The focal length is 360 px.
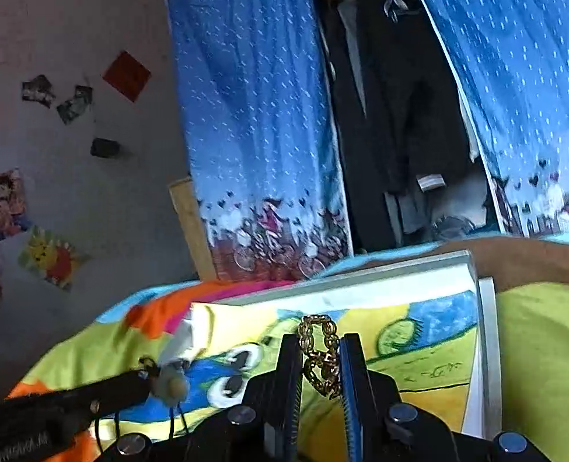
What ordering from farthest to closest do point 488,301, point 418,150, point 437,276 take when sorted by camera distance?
point 418,150 → point 437,276 → point 488,301

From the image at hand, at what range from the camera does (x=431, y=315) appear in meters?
0.28

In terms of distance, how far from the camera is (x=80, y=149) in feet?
6.53

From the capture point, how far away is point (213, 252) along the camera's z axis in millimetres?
1340

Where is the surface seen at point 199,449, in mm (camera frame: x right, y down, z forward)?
(-19, 45, 63)

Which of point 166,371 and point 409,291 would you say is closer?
point 166,371

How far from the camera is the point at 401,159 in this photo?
96.1cm

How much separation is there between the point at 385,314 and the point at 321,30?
3.007 feet

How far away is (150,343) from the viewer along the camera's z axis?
1.813ft

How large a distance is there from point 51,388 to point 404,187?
99.4cm

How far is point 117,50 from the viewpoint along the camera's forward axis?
2213 millimetres

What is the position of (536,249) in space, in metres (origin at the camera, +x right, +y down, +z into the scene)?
(0.260, 0.015, 0.306)

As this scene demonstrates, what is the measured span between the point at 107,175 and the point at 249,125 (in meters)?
1.43

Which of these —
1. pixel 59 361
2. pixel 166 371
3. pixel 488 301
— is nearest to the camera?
pixel 166 371

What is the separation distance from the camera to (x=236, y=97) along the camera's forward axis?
45.55 inches

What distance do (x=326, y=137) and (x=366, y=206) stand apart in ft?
0.78

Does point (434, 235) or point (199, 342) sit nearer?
point (199, 342)

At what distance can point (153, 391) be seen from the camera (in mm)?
177

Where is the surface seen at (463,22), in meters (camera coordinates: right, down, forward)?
(0.431, -0.538, 0.711)

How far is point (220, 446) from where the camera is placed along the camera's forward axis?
0.212ft

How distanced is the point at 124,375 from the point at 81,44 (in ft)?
8.71

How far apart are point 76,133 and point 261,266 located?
161.6 cm

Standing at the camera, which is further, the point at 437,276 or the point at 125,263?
the point at 125,263
